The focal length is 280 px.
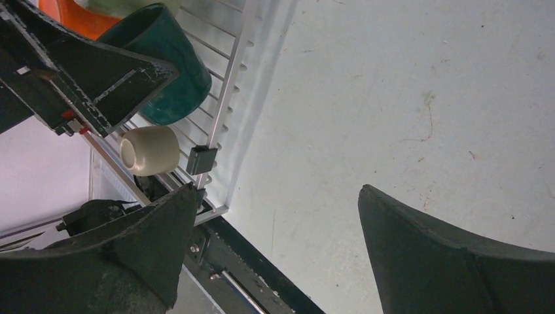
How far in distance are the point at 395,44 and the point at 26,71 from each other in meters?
0.273

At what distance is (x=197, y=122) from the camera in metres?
0.408

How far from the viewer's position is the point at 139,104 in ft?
0.724

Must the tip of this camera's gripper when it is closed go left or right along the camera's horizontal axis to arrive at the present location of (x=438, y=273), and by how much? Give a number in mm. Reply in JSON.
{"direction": "right", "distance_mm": 44}

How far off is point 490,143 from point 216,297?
0.434m

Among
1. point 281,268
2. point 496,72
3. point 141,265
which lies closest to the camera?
point 141,265

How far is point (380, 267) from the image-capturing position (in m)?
0.116

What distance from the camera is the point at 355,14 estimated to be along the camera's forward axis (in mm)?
252

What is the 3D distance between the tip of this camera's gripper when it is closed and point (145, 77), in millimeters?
151

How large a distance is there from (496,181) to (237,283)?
0.356m

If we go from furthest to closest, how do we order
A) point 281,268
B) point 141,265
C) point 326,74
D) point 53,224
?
point 53,224, point 281,268, point 326,74, point 141,265

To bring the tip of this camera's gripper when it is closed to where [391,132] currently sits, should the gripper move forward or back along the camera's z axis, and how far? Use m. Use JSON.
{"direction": "forward", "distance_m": 0.104}

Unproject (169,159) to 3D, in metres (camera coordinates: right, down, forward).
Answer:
(-0.142, 0.004, 0.362)

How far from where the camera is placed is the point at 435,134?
23.2cm

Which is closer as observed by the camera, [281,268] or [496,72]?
[496,72]

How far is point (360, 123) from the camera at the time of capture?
0.268m

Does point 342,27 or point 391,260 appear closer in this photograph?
point 391,260

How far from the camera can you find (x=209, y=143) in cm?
30.0

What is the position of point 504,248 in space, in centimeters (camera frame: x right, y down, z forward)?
(5.5, 2.3, 6.9)

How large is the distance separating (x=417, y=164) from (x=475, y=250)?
0.637ft

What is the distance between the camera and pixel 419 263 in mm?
85

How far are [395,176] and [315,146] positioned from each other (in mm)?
87

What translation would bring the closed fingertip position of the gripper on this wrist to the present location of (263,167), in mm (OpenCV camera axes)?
(-19, -4, 202)

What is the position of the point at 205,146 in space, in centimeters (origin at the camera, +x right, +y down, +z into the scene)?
(-7.9, -1.2, 30.1)

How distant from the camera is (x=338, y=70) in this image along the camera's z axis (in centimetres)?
27.1

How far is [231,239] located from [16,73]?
0.312 metres

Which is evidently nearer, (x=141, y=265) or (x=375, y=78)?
(x=141, y=265)
